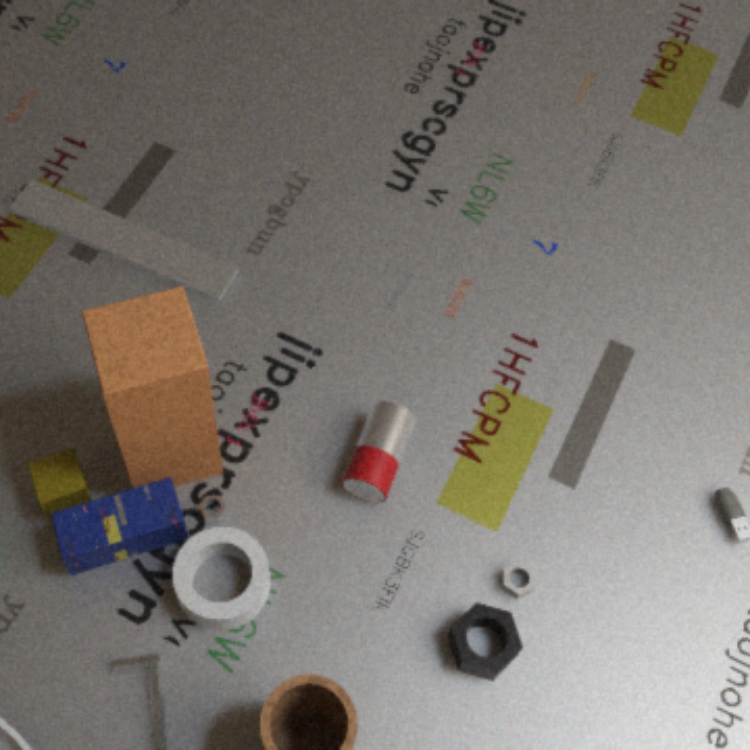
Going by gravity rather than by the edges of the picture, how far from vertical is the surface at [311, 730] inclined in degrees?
90 deg
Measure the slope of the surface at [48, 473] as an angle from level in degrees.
0 deg
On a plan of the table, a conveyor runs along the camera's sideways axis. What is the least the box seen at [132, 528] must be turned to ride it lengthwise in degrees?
20 deg
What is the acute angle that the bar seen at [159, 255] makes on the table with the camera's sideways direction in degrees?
25 deg
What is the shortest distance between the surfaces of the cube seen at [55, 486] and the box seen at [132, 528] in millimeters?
8 mm
